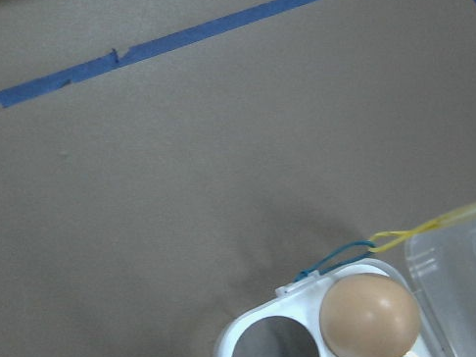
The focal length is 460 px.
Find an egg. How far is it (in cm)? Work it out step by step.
Position in the image: (370, 323)
Edge pixels: (319, 320), (419, 320)
Span in pixels = 419 - 319 = 100 px
Physical span ≈ 4.4 cm
Depth = focal length · physical span / span in pixels = 460 · 4.4 / 100 = 20.2 cm
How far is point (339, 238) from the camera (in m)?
0.264
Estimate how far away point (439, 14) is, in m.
0.329
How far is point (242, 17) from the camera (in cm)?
28.9
